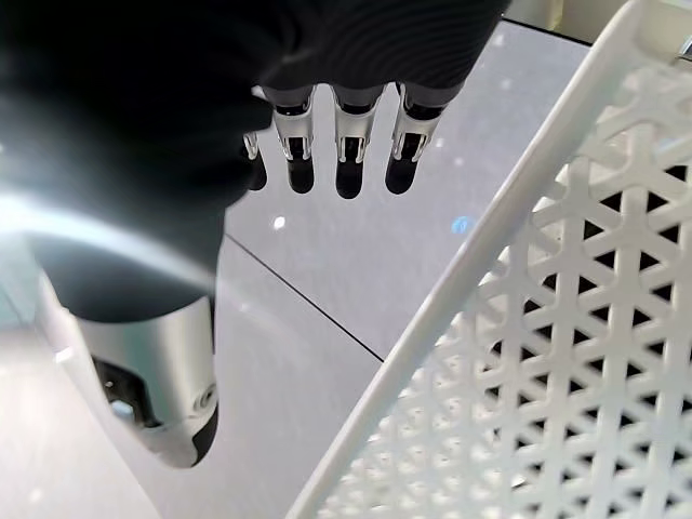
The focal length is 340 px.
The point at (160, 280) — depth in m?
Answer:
0.063 m from the camera.
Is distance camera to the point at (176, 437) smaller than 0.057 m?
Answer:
no
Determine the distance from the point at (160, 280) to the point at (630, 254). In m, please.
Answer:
Around 0.188 m, point to point.
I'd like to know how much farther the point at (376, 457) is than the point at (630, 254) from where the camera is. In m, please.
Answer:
About 0.052 m.
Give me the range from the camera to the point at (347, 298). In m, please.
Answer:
0.767 m from the camera.
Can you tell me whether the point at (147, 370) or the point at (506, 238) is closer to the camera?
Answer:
Pretty sure it's the point at (147, 370).
